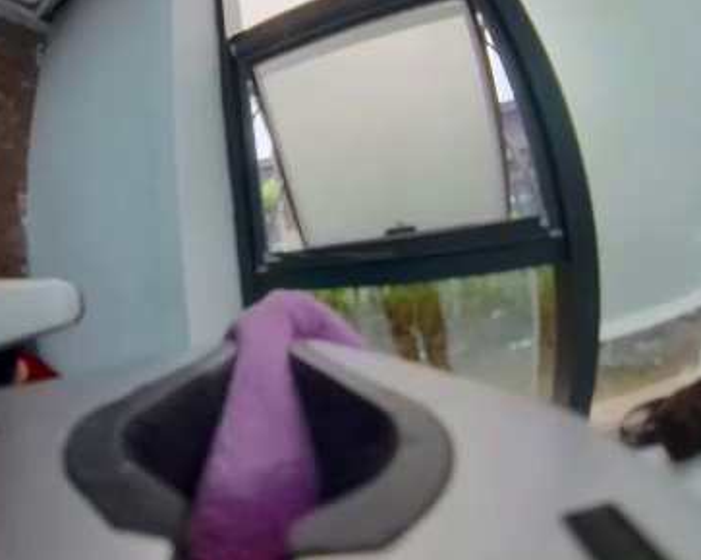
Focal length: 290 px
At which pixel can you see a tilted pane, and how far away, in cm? x=392, y=132, 92.9 cm
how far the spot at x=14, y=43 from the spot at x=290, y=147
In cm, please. Roughly 162.1 cm.
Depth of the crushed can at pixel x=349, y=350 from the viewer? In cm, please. No crushed can in this image.
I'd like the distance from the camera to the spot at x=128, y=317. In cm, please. Roughly 66.5 cm.
